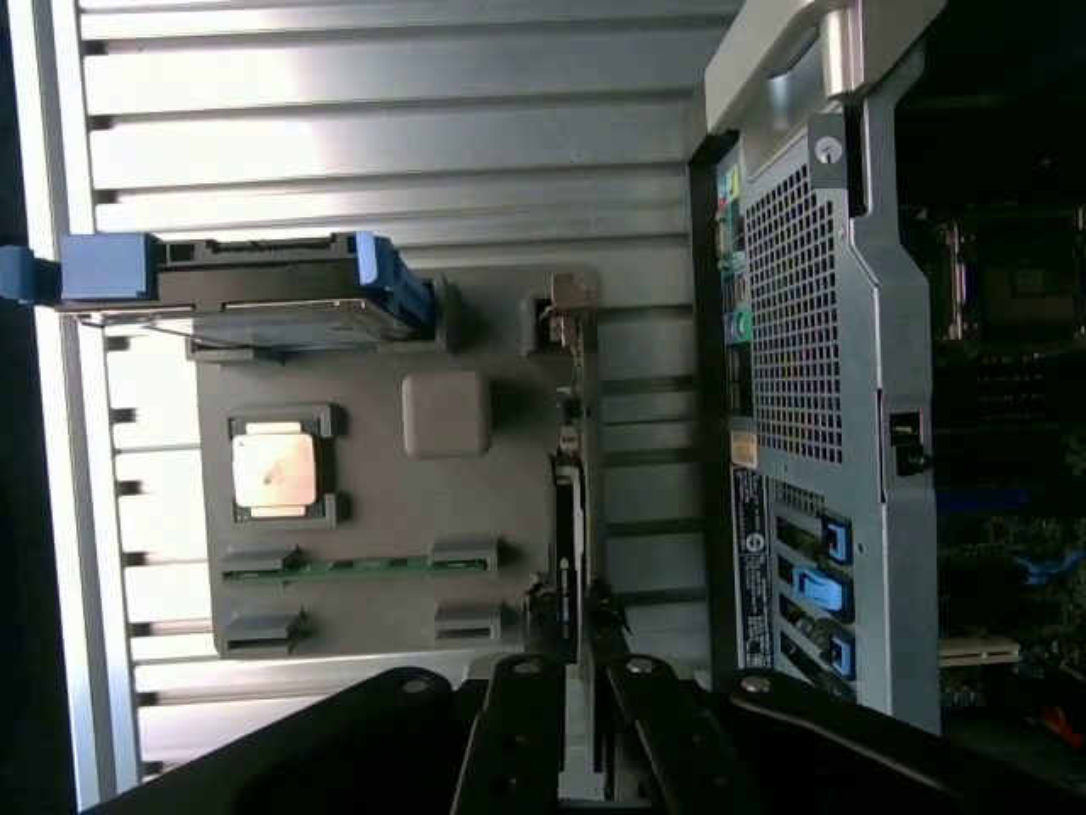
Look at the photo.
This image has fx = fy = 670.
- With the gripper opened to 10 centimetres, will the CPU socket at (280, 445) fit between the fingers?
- yes
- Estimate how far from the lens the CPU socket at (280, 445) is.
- about 34.5 centimetres
